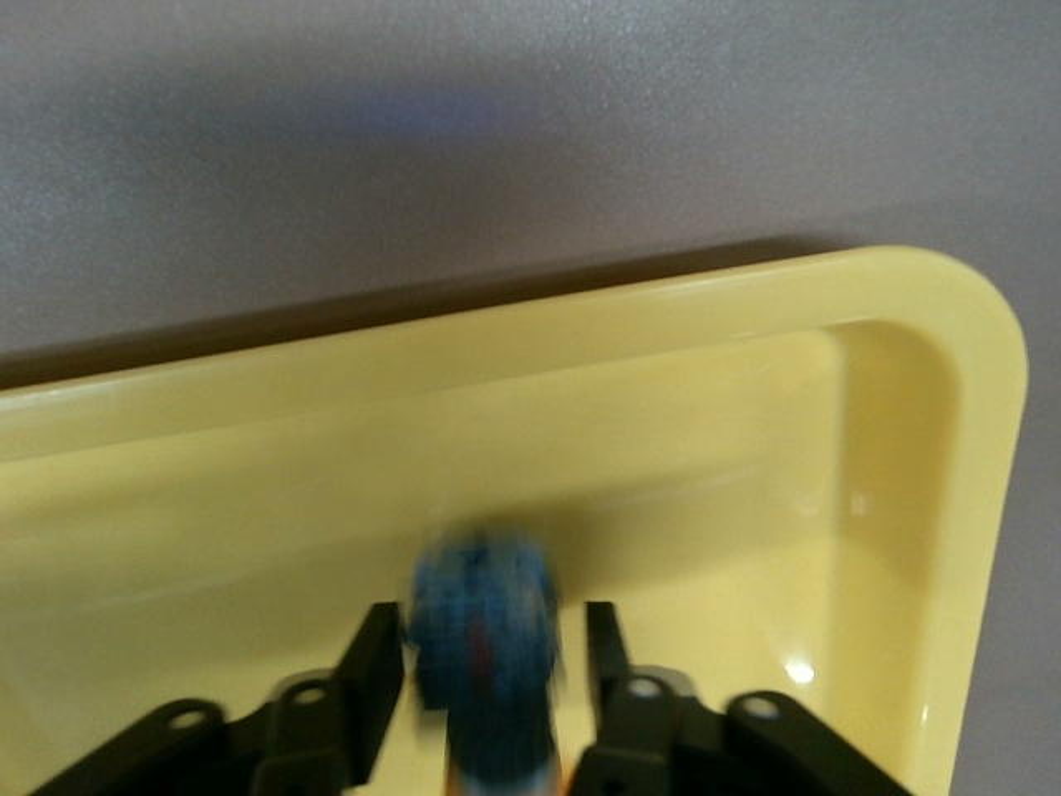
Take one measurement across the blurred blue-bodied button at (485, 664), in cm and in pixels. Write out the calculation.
True size ≈ 3.1 cm
Edges: (416, 664), (554, 664)
Size in pixels = 554 − 416 = 138 px
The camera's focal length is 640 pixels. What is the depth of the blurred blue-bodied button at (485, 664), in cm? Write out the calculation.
Depth = focal length × true size / size in pixels = 640 × 3.1 / 138 = 14.4 cm
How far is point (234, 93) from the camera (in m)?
0.124
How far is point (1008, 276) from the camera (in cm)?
14.8
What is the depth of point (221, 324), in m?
0.143
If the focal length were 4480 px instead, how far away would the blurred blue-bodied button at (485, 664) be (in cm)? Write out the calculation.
Depth = focal length × true size / size in pixels = 4480 × 3.1 / 138 = 100.6 cm
